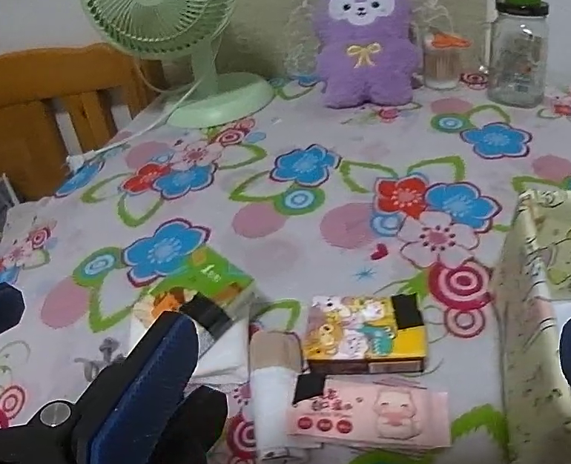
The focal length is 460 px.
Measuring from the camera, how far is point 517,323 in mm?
207

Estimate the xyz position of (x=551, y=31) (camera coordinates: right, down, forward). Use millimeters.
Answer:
(408, -315, 577)

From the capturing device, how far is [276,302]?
0.34 meters

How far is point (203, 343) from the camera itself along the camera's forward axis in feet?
0.93

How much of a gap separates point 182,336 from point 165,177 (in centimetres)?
43.3

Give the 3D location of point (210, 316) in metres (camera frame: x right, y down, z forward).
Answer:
(-0.048, 0.053, 0.283)

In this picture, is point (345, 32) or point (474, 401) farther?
point (345, 32)

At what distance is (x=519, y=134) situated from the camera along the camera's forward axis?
47.8 cm

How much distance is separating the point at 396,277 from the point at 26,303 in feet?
1.11

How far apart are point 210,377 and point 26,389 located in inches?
6.34

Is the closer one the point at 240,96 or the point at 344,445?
the point at 344,445

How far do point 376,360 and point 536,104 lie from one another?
45.8 cm

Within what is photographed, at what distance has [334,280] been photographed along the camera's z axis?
35.0 centimetres

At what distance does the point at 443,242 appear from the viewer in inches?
14.17

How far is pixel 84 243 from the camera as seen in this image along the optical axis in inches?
17.50

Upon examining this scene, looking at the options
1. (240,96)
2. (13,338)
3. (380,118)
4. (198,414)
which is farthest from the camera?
(240,96)

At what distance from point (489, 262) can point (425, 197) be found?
10.2 cm

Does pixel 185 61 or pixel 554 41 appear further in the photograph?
pixel 185 61

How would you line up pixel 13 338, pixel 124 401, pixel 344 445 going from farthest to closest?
pixel 13 338
pixel 344 445
pixel 124 401

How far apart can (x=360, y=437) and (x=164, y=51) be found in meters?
0.51

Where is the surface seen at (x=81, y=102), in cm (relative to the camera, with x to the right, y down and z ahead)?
(-41.9, -24.2, 82.7)

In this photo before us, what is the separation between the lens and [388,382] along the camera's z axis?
0.888 feet

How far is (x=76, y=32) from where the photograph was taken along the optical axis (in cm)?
76.0
